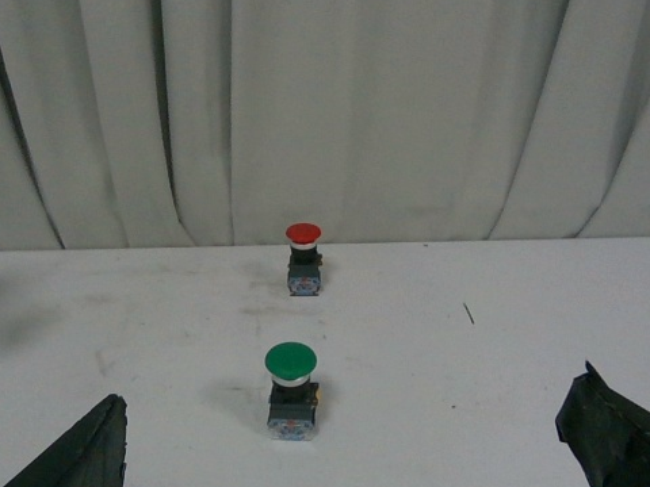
Estimate the camera's range to the spot at pixel x=252, y=333. Report lengths in m. No need to be exact. Number only.
0.54

Quick one: the spot at pixel x=92, y=283 nearer the lens than the spot at pixel x=531, y=240? Reply YES or NO.
YES

The spot at pixel x=645, y=102 closer than the spot at pixel x=382, y=348? Reply YES or NO.
NO

What's the depth of the spot at pixel x=2, y=457 in this frame, in m? No need to be exact. Number only.
0.39

